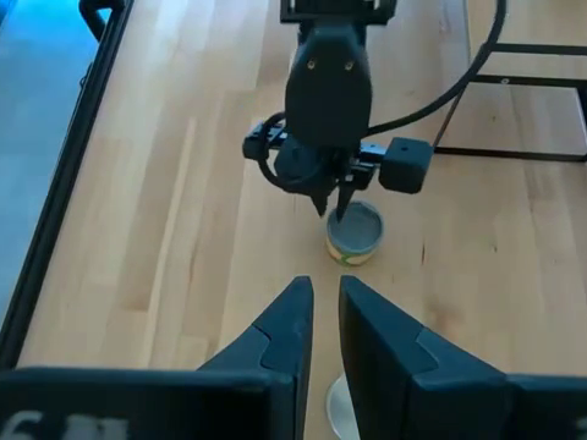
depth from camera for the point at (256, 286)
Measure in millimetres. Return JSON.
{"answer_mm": 487}
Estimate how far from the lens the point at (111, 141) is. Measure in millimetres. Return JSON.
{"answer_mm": 581}
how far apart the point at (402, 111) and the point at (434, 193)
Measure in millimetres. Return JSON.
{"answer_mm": 137}
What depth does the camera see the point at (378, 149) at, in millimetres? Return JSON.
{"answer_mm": 355}
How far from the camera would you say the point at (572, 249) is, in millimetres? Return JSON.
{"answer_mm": 489}
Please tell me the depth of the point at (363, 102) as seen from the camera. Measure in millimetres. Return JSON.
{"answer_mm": 275}
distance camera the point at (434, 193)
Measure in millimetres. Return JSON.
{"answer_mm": 526}
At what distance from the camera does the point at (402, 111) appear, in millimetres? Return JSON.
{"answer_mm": 579}
